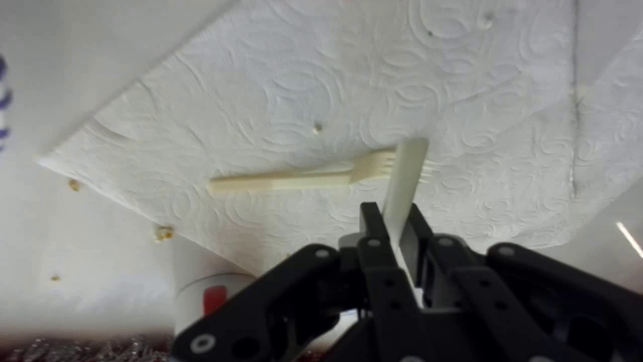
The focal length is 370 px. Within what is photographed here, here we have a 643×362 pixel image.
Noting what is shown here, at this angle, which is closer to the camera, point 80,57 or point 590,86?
point 80,57

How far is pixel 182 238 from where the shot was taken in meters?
0.26

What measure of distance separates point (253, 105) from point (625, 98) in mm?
280

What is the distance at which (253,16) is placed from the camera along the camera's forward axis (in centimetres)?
17.1

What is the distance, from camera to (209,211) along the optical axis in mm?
246

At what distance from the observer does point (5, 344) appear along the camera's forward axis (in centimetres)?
29.2

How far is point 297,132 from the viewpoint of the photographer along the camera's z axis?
22.5 centimetres

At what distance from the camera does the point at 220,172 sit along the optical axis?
0.23m

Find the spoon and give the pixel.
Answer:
[406, 173]

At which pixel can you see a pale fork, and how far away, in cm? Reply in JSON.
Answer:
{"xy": [282, 181], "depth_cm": 24.2}

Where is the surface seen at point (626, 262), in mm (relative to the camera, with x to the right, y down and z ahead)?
(474, 124, 578)

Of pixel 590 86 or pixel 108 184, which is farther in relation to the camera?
pixel 590 86

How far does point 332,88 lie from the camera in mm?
209

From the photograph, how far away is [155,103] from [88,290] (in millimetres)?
171

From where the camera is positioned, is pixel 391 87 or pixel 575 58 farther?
pixel 575 58

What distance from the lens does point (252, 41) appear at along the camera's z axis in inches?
7.06

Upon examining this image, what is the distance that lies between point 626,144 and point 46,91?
1.403 ft

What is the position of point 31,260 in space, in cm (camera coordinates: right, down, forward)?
(-18.9, 4.9, 23.8)

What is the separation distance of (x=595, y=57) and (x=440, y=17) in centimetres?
12.6
